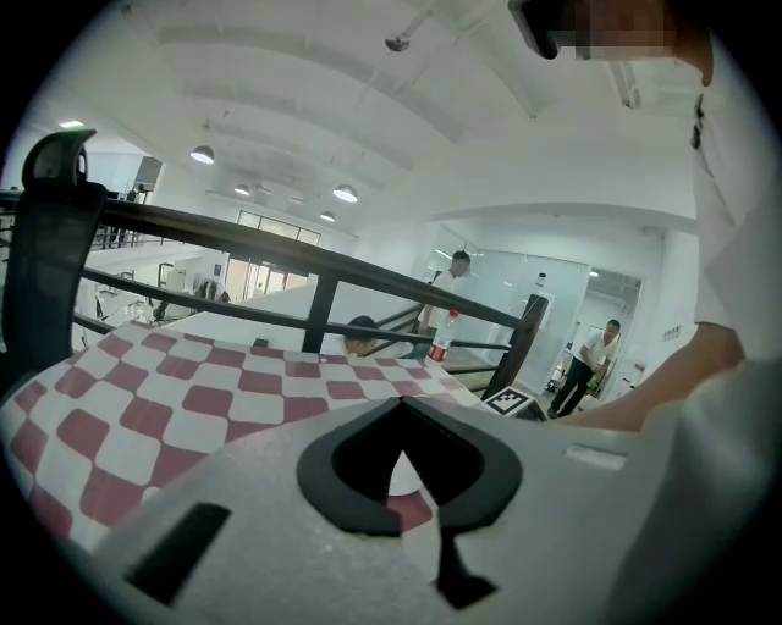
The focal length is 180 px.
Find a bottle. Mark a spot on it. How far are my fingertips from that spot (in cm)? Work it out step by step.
Where the fingertips would meet: pixel (409, 396), depth ≈ 11.0 cm
Bottle: pixel (446, 331), depth ≈ 67.0 cm
Ahead = object depth − fingertip depth = 67.0 − 11.0 = 56.0 cm
Right of the fingertips ≈ 17.7 cm
Down from the fingertips ≈ 2.2 cm
Straight-line distance = √(ahead² + right² + down²) = √(56.0² + 17.7² + 2.2²) = 58.8 cm
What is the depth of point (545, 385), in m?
2.671
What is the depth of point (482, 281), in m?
4.272
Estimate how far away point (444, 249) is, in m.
4.163
